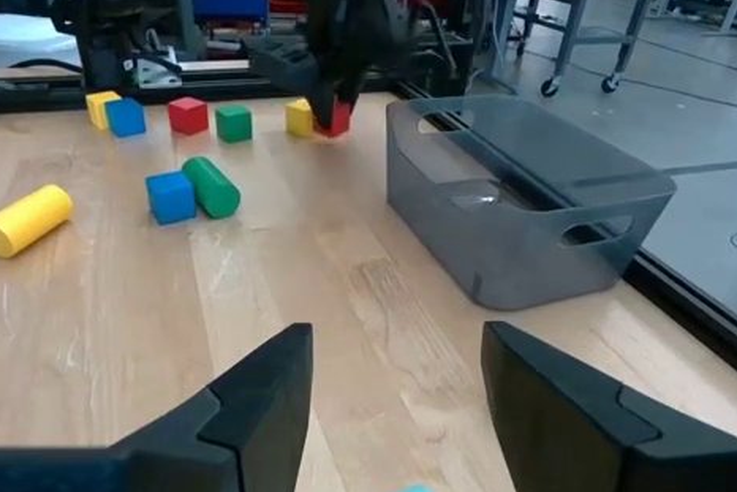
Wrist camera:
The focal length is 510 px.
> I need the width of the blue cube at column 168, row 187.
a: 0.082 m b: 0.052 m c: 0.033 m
c
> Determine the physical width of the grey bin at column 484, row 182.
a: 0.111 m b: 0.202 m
b
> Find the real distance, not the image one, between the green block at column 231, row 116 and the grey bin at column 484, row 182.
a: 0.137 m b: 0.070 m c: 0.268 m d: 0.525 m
c
